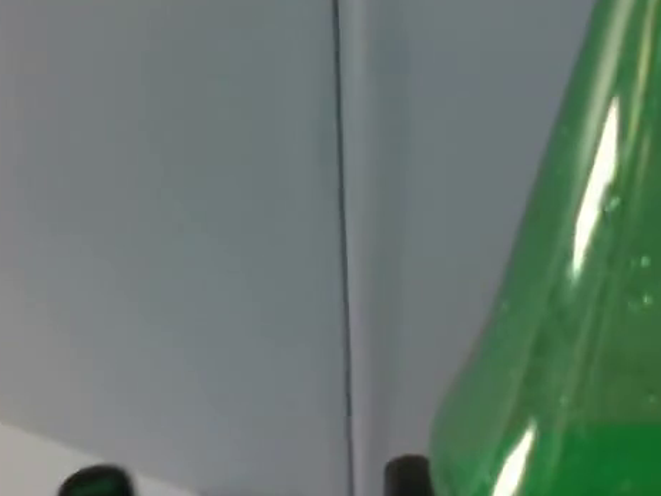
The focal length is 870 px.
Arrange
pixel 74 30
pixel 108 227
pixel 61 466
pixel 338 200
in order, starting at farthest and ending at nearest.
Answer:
1. pixel 61 466
2. pixel 108 227
3. pixel 74 30
4. pixel 338 200

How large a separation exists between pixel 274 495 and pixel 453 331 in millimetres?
219

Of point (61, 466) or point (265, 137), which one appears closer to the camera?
point (265, 137)

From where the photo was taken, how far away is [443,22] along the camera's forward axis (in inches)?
16.11

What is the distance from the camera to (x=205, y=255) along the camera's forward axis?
54.4 cm

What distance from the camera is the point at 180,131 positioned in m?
0.511

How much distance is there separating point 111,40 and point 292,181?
5.38 inches

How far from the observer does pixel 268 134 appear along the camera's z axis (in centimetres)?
48.1

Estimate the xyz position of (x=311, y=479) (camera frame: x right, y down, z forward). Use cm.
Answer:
(-1.3, 15.8, 58.5)

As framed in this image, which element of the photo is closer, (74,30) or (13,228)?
(74,30)

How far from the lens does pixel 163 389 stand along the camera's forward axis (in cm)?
62.5

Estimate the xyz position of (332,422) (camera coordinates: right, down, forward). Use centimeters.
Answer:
(0.1, 11.2, 55.2)

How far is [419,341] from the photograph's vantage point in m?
0.489

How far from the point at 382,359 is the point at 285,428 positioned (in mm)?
107

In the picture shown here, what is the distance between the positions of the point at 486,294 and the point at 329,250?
93 mm

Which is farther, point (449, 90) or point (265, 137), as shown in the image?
point (265, 137)

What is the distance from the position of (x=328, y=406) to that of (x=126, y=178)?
0.635ft

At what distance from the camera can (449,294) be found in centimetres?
46.5

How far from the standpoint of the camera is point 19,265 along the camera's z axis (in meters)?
0.644

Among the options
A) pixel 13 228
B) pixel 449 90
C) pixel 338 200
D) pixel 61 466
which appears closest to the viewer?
pixel 449 90

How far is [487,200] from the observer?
16.94 inches

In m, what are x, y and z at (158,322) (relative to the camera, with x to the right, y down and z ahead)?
(-0.119, 0.052, 0.594)

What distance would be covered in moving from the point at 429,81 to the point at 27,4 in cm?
26.2
